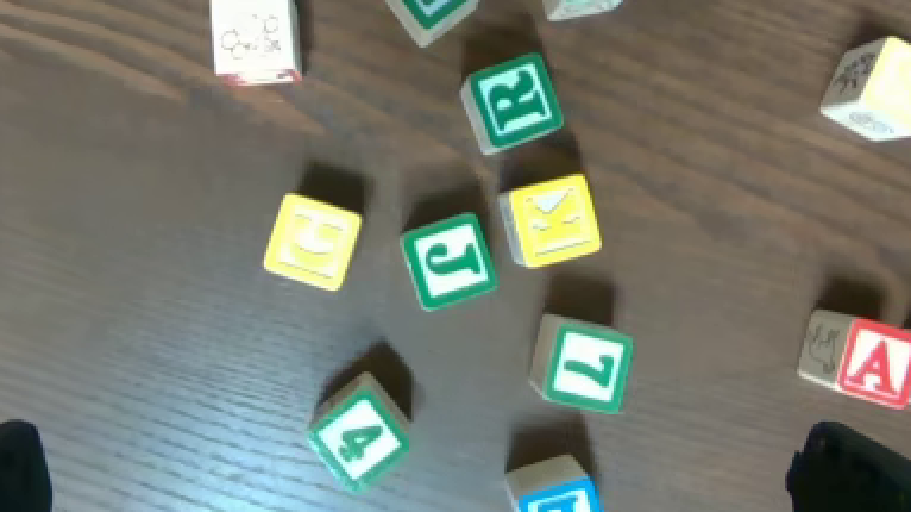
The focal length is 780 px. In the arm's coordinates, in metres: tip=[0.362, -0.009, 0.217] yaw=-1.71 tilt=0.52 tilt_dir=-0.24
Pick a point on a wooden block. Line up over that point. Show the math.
Wooden block: at (357, 429)
Spot straight below the gripper: (379, 310)
Error right in the image ≈ -0.008 m
Error up in the image ≈ -0.042 m
Image right, in the arm's axes = (cos(yaw), sin(yaw)) = (cos(-1.71), sin(-1.71)) = (-0.139, -0.990)
Image up, in the arm's axes = (-sin(yaw), cos(yaw)) = (0.990, -0.139)
Move = error right · image right + error up · image up = -0.008 · (-0.139, -0.990) + (-0.042) · (0.990, -0.139) = (-0.040, 0.014) m
Goal = tip + move = (0.362, -0.009) + (-0.040, 0.014) = (0.322, 0.005) m
Length of the move = √((-0.040)² + 0.014²) = 0.042 m
Lined up to begin with (within 0.02 m)? 0.042 ≥ 0.02, so no
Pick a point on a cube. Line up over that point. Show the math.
Cube: at (555, 496)
Spot straight below the gripper: (379, 310)
Error right in the image ≈ 0.066 m
Error up in the image ≈ -0.067 m
Image right, in the arm's axes = (cos(yaw), sin(yaw)) = (cos(-1.71), sin(-1.71)) = (-0.139, -0.990)
Image up, in the arm's axes = (-sin(yaw), cos(yaw)) = (0.990, -0.139)
Move = error right · image right + error up · image up = 0.066 · (-0.139, -0.990) + (-0.067) · (0.990, -0.139) = (-0.076, -0.056) m
Goal = tip + move = (0.362, -0.009) + (-0.076, -0.056) = (0.286, -0.065) m
Length of the move = √((-0.076)² + (-0.056)²) = 0.094 m
Lined up to begin with (within 0.02 m)? 0.094 ≥ 0.02, so no
